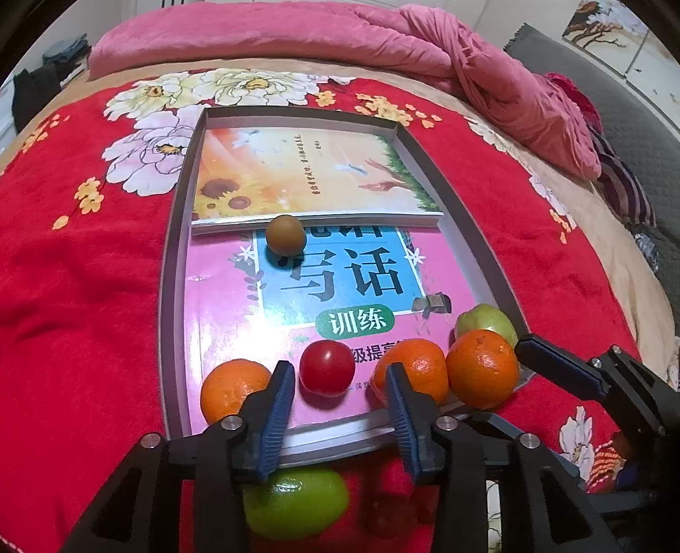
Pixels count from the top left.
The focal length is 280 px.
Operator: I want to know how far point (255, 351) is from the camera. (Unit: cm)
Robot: From where the picture was taken, point (255, 351) is about 15 centimeters away.
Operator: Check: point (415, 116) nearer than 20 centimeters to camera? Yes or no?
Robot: no
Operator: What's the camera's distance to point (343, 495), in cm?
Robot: Point (343, 495) has a depth from the camera of 10 centimeters.
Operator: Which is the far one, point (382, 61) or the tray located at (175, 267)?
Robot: Between point (382, 61) and the tray located at (175, 267), the one lying at greater depth is point (382, 61).
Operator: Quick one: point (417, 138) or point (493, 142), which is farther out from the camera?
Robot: Of point (493, 142) and point (417, 138), the more distant from the viewpoint is point (493, 142).
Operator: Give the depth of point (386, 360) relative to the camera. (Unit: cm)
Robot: Measured from the camera, point (386, 360) is 13 centimeters away.
